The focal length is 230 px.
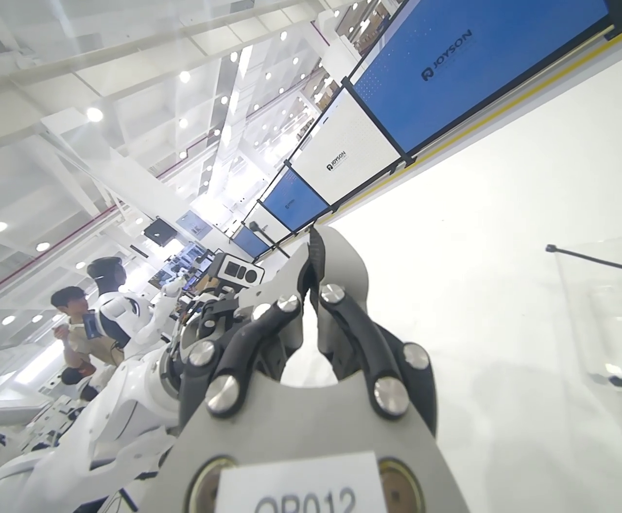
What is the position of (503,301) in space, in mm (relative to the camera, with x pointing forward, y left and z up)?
(196, -171, -51)

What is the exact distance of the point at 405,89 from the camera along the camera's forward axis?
1.961 m

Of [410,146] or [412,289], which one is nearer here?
[412,289]

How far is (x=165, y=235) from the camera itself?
553.3cm

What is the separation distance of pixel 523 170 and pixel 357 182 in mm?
2699

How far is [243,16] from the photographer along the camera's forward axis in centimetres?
595.4

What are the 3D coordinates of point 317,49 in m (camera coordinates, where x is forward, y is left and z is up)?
(7.126, -0.112, 6.390)

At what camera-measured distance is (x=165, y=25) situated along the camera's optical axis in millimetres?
5151

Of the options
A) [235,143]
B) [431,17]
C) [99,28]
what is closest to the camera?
[431,17]

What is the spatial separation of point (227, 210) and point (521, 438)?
23.558 ft

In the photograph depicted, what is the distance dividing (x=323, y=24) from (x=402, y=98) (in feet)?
24.884

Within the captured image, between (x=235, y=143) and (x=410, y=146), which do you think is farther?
(x=235, y=143)

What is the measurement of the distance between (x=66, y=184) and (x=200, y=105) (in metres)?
4.104

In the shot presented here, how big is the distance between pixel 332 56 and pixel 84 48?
6.147 meters

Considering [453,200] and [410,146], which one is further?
[410,146]

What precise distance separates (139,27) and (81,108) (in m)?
2.233

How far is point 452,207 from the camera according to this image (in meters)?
0.346

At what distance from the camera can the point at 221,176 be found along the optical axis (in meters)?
6.796

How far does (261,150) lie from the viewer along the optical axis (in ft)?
22.403

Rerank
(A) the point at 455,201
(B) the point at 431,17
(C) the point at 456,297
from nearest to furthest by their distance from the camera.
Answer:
(C) the point at 456,297
(A) the point at 455,201
(B) the point at 431,17

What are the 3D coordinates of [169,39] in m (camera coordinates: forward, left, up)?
(5.315, 3.550, 5.064)

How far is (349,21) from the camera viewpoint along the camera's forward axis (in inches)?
275.69

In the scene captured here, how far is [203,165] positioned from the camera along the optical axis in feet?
22.823
